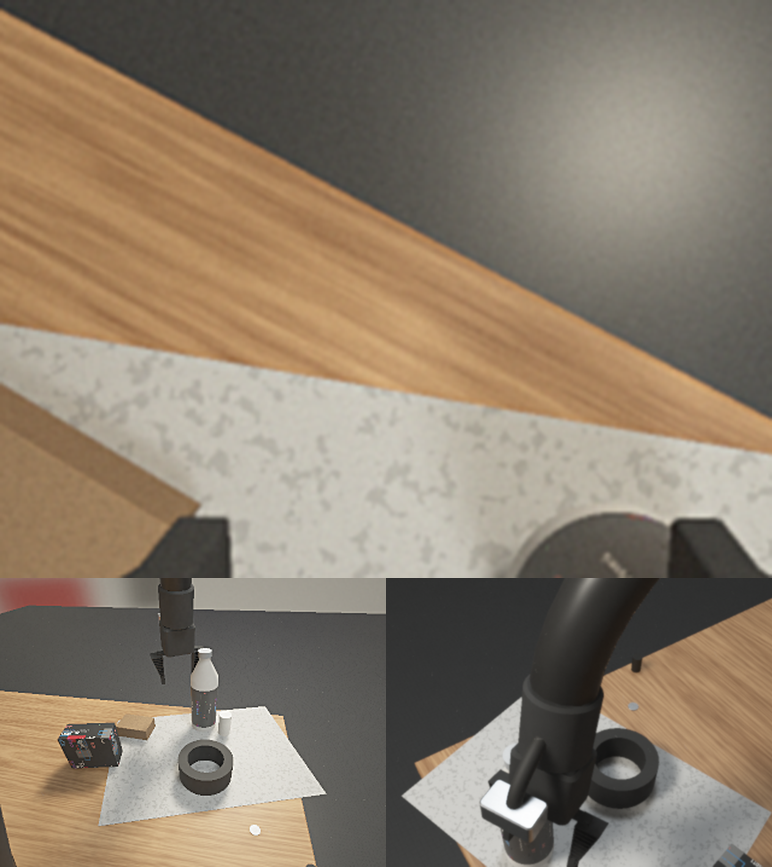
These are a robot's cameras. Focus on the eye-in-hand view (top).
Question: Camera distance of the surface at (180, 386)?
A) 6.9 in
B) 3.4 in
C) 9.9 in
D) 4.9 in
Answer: C

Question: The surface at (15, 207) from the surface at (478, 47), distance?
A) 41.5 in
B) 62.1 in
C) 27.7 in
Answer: C

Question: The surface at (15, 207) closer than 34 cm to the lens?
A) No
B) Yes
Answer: B

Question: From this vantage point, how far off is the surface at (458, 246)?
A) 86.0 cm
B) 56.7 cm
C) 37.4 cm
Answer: A

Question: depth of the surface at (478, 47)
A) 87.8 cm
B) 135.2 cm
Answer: A

